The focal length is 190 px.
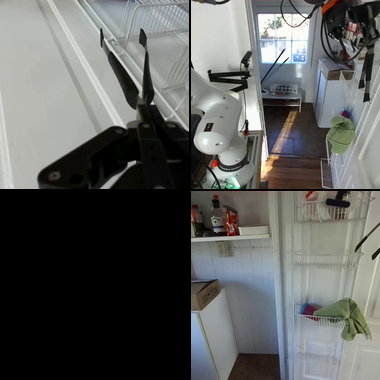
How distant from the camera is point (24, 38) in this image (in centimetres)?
47.3

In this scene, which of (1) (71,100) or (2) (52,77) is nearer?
(1) (71,100)

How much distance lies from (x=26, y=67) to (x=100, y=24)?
0.25 meters

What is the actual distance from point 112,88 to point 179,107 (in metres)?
0.14

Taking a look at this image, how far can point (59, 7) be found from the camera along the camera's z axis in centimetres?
59.2

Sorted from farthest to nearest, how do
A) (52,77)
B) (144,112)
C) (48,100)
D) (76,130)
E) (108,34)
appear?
(108,34) > (52,77) > (48,100) > (76,130) > (144,112)

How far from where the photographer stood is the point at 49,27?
0.52 meters

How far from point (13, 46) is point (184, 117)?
0.39 m

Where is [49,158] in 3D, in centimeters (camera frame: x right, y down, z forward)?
(-6.4, 9.1, 28.2)

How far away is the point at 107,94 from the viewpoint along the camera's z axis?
0.37 meters

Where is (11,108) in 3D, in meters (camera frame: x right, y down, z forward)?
(-0.137, 0.024, 0.336)

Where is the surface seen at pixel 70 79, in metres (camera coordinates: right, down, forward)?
(-0.048, -0.031, 0.395)

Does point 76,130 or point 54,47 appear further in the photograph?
point 54,47

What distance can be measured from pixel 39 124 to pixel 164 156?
260 mm

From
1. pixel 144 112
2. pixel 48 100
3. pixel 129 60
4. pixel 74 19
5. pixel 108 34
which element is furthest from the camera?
pixel 74 19

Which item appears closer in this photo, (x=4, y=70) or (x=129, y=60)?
(x=4, y=70)

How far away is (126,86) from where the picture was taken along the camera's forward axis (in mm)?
197

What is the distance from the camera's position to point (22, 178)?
262 mm

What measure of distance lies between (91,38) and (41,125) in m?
0.27

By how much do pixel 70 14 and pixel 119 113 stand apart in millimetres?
370

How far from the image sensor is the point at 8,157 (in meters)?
0.28

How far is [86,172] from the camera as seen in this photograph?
9.0 cm

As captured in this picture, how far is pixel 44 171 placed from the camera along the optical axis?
9.0cm
